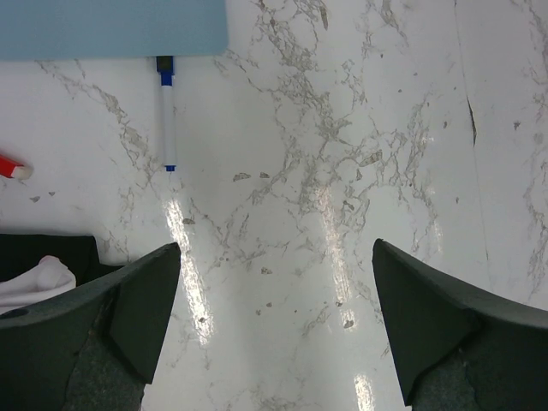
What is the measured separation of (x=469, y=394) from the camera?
76 millimetres

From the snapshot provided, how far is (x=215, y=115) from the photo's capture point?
295 mm

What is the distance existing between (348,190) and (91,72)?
0.25 meters

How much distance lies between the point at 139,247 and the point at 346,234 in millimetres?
193

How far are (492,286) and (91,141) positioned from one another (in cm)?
42.8

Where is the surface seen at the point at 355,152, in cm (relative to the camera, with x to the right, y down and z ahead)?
(7.4, -5.2, 32.2)

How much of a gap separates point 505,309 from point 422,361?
34mm

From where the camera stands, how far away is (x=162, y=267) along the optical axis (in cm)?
12.6

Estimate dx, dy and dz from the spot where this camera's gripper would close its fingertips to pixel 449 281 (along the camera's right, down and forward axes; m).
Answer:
(0.052, 0.003, -0.052)

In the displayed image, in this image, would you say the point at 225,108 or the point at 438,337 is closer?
the point at 438,337

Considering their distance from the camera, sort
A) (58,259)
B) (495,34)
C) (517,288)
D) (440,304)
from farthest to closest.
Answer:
(517,288) → (495,34) → (58,259) → (440,304)

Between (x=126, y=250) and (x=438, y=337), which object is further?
(x=126, y=250)

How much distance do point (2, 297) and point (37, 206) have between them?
0.273 ft

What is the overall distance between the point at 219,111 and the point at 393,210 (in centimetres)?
19.3

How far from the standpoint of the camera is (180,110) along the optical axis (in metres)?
0.29

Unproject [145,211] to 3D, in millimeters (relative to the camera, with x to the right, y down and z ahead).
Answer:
(-117, 4, 293)

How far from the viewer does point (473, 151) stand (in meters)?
0.34

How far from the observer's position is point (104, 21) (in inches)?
10.48

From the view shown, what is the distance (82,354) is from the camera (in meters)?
0.08

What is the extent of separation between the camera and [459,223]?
351 millimetres

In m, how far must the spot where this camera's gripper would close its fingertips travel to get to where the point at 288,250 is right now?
0.17

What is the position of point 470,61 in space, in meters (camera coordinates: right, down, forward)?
(0.192, -0.146, 0.333)

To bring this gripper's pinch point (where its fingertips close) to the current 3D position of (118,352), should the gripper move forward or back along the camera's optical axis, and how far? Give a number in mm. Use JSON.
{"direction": "back", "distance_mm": 57}

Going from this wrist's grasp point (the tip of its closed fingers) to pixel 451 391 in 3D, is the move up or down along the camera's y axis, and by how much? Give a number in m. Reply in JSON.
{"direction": "down", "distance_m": 0.027}

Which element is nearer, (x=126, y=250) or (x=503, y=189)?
(x=126, y=250)

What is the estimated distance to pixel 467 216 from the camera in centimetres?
35.2

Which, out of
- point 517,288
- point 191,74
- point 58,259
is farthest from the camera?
point 517,288
